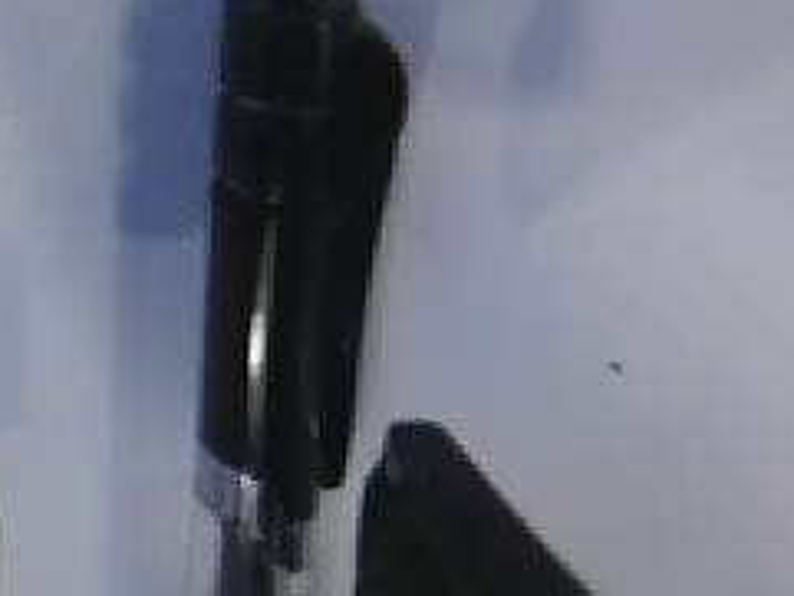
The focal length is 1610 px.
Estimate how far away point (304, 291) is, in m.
0.137
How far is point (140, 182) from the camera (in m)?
0.144
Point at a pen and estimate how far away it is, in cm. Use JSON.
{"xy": [314, 83], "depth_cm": 13.1}
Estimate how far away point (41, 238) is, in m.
0.146
